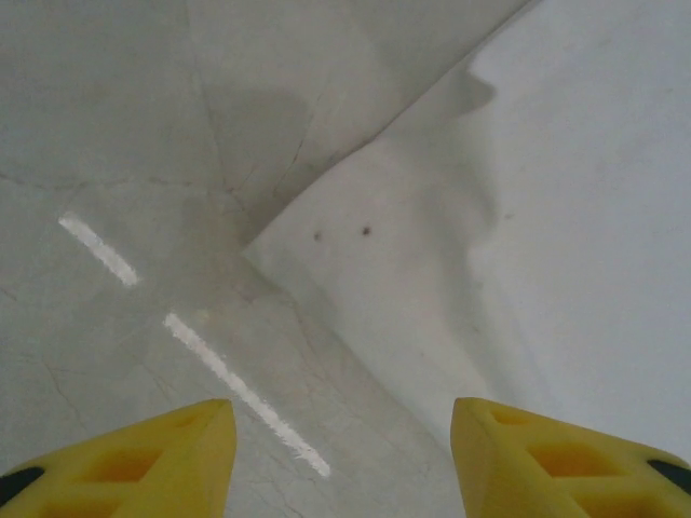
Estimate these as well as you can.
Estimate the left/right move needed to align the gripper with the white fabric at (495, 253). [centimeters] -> right by 5.6
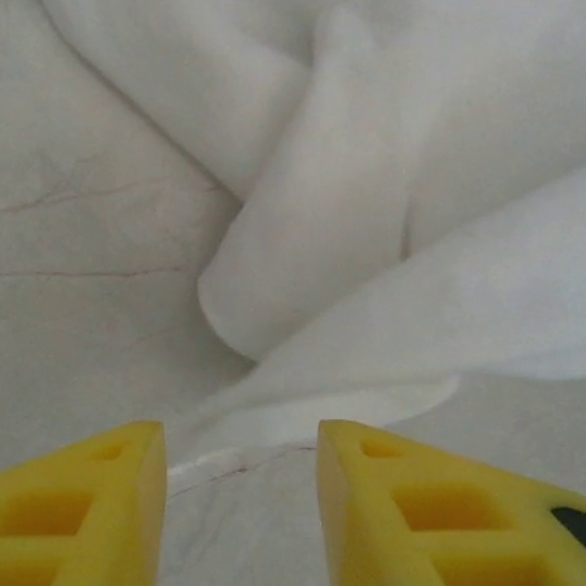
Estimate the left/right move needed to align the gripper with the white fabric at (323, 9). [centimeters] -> right by 2.6
